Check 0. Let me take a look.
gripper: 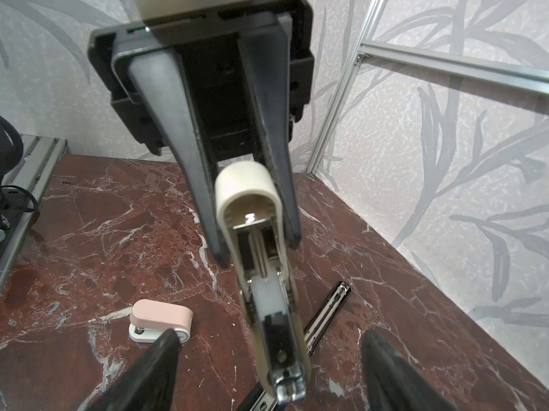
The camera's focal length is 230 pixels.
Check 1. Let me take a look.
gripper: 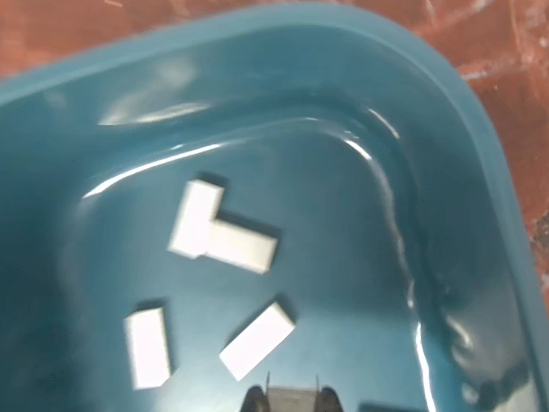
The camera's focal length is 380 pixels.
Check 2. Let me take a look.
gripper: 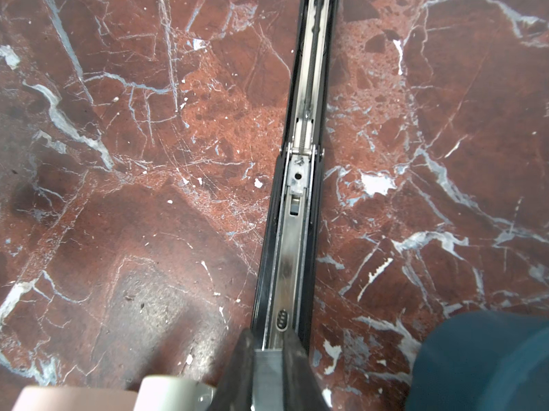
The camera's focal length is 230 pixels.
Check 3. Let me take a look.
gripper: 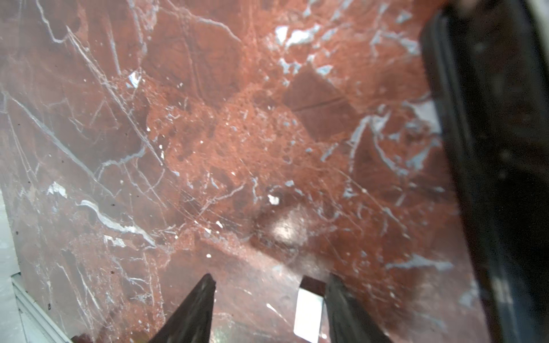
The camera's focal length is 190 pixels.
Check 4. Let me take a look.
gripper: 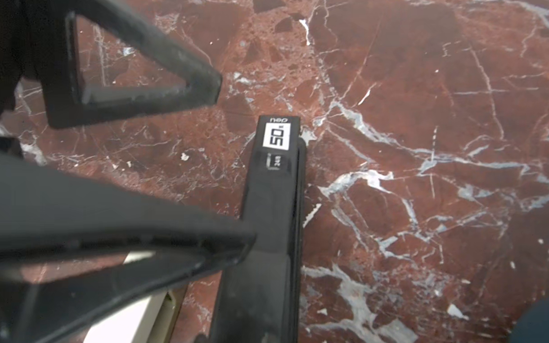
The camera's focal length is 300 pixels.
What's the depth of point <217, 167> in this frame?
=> 20.1cm
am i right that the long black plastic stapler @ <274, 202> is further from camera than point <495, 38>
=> no
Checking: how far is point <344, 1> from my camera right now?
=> 25.5cm
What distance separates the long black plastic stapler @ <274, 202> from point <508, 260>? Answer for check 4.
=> 12.2cm
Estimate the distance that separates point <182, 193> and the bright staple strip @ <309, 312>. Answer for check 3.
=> 10.3cm
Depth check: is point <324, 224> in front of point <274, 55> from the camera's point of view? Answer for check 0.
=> no
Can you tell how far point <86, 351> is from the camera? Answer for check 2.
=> 14.9cm
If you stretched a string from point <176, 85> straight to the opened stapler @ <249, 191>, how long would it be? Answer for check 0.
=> 5.0cm
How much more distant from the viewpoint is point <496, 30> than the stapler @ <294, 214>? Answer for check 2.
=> 4.4cm
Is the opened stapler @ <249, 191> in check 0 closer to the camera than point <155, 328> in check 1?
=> yes
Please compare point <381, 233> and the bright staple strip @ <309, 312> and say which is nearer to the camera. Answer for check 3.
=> point <381, 233>
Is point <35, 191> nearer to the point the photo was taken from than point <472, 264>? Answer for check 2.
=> no
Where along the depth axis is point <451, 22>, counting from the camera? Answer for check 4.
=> 23.6cm
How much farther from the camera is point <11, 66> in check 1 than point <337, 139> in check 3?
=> 8.6cm
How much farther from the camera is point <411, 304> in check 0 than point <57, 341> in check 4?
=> 38.0cm
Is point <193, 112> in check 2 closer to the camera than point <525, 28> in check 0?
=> yes
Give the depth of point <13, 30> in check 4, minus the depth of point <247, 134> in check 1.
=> -6.3cm
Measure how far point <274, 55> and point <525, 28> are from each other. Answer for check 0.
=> 63.0cm
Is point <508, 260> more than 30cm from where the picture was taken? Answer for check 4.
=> no
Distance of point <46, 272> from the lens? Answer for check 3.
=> 29.1cm
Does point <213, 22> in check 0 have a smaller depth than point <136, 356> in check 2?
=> yes
